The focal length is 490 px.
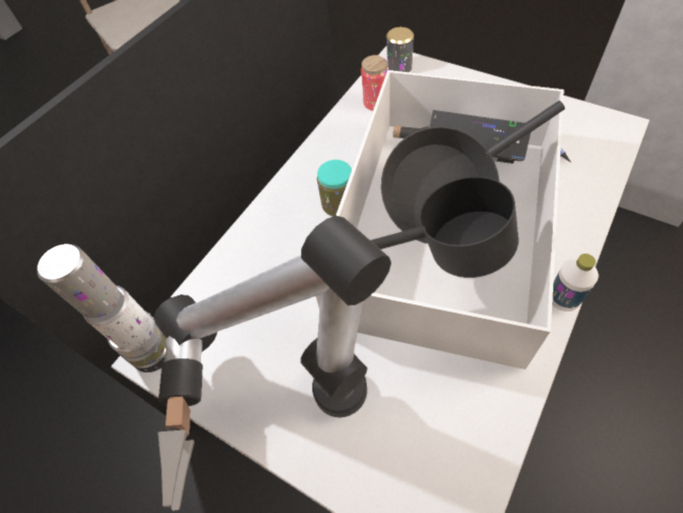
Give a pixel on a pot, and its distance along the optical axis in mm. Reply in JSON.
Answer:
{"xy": [466, 223], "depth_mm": 965}

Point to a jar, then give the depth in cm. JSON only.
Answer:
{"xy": [373, 79], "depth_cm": 124.3}

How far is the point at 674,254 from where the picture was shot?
200.3 centimetres

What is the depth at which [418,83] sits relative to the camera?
1157 millimetres

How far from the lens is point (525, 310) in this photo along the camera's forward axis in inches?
38.06

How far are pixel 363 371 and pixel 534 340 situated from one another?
29.0cm

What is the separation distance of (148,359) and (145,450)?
1.03 metres

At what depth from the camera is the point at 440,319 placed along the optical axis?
83.0cm

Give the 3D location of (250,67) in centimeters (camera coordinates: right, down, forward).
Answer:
(-24.3, -50.8, 131.7)

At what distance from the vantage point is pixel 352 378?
2.537ft

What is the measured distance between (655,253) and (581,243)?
125.7 centimetres

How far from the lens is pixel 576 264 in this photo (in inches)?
34.39

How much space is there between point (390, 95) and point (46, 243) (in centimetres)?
83.7

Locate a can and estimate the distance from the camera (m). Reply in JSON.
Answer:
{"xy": [125, 324], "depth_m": 0.820}

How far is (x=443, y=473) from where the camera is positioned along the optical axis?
2.691ft

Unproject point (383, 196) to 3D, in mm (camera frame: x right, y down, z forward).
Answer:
(86, -119, 972)

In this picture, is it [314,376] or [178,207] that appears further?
[178,207]

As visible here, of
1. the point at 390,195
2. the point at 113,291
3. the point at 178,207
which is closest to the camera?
the point at 113,291

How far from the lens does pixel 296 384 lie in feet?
3.05

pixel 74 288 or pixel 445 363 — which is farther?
pixel 445 363
